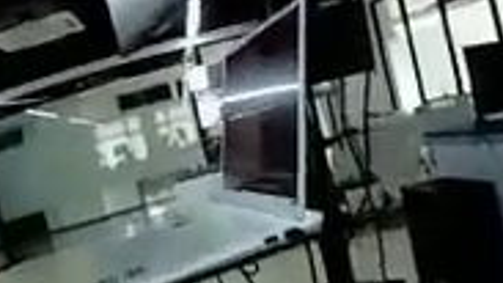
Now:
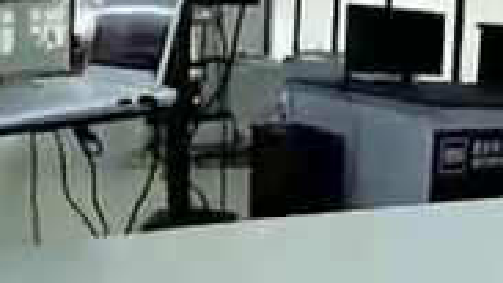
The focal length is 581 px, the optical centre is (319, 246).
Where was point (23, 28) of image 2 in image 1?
[151, 132]
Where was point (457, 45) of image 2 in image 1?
out of view
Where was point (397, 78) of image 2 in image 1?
out of view
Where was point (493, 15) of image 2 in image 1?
out of view
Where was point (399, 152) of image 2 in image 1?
out of view
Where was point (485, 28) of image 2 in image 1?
out of view
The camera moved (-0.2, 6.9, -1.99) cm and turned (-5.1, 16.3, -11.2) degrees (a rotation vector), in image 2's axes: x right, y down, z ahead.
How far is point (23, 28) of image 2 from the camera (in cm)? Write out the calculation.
Match in image 1: (151, 132)
Lens distortion: too large to triangulate
Estimated depth ~ 480.8 cm
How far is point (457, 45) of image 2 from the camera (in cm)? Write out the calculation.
Match in image 1: out of view, so can't triangulate
Estimated depth ~ 408.6 cm
